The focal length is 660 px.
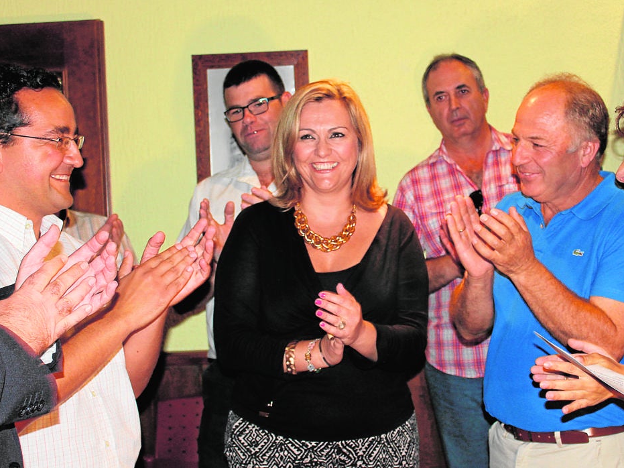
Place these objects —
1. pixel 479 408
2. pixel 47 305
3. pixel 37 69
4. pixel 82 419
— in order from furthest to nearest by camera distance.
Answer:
pixel 479 408, pixel 37 69, pixel 82 419, pixel 47 305

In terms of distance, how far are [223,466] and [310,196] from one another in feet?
4.66

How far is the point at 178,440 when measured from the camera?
354 cm

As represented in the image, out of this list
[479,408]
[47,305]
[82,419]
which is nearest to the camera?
[47,305]

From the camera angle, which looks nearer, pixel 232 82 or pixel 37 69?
pixel 37 69

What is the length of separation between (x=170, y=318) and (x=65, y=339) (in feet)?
5.87

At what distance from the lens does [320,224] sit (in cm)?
242

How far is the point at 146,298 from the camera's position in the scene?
6.27 ft

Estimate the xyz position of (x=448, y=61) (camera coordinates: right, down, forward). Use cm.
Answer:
(70, -88, 334)

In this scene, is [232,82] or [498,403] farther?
[232,82]

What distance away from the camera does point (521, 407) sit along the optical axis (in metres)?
2.13

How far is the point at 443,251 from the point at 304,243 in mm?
1076

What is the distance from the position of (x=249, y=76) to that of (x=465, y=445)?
80.4 inches

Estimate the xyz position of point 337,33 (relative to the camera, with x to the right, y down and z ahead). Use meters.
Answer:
(0.14, -1.08, 3.56)

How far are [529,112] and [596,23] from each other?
1.49 metres

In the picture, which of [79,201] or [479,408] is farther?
[79,201]

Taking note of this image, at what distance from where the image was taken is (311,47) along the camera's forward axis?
3.57 metres

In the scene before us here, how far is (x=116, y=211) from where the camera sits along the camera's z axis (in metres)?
3.72

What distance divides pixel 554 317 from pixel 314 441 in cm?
87

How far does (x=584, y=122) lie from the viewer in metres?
2.28

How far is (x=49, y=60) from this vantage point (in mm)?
3592

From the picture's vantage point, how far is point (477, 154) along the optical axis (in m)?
3.28

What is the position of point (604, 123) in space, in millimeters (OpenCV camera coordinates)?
(1060, -399, 2335)
